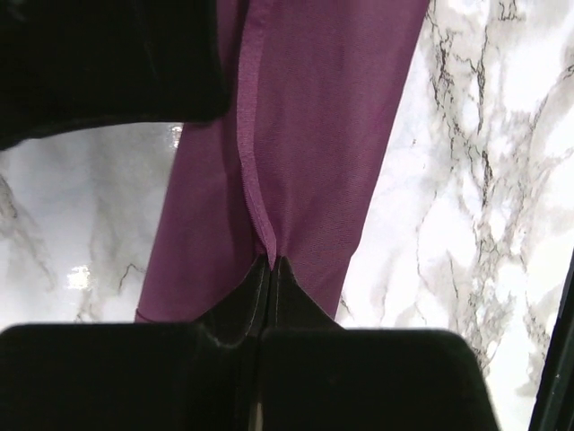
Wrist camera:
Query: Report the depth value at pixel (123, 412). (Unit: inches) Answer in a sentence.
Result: Looking through the camera, pixel (123, 412) is about 1.1 in away.
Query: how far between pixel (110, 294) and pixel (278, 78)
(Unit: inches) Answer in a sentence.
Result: As the crow flies, pixel (110, 294) to pixel (278, 78) is 5.0 in.
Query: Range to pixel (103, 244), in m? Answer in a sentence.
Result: The estimated depth of pixel (103, 244) from the camera is 0.160 m.
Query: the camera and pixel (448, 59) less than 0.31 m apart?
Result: Yes.
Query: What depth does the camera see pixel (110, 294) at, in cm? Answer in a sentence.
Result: From the viewpoint of this photo, pixel (110, 294) is 16.7 cm away.
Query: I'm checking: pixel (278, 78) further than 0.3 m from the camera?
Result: No.
